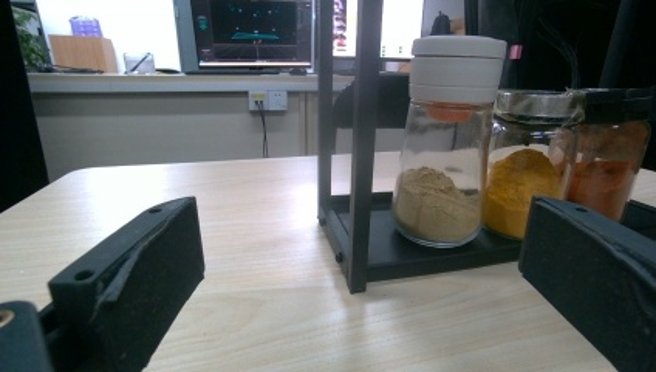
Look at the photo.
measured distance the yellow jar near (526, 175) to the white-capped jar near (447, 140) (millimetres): 84
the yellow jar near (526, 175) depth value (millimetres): 277
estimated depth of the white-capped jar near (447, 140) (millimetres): 251
